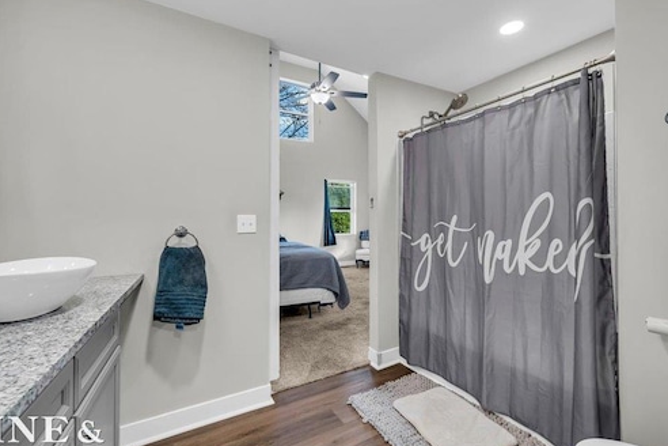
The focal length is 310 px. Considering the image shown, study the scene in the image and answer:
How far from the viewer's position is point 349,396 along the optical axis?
217 centimetres

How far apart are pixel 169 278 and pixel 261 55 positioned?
4.93 ft

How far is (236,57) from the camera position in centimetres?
200

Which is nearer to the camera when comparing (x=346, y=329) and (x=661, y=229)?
(x=661, y=229)

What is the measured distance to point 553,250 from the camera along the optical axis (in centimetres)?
153

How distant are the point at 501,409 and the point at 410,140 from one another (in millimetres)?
1919

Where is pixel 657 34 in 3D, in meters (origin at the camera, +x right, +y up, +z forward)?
(1.30, 0.75, 1.11)

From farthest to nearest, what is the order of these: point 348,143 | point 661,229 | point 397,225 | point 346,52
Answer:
point 348,143 > point 397,225 > point 346,52 > point 661,229

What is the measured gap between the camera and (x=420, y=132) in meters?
2.35

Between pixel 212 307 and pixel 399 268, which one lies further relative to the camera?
pixel 399 268

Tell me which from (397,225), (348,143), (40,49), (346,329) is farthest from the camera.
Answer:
(348,143)

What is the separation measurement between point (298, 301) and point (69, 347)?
2.75m

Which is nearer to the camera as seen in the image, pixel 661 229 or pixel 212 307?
pixel 661 229

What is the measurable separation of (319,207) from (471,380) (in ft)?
17.7

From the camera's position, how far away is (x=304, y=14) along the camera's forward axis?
183 centimetres

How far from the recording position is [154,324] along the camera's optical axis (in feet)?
6.07

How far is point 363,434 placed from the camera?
1802 mm

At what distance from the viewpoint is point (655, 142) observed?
114 cm

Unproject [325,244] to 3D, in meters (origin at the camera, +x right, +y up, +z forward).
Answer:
(-0.15, -0.45, 7.12)

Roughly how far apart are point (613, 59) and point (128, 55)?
2425 mm

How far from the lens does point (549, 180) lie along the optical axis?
1541mm

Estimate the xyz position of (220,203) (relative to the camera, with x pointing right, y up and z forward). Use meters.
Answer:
(-0.69, 0.13, 1.99)

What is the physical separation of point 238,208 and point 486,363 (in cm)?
183
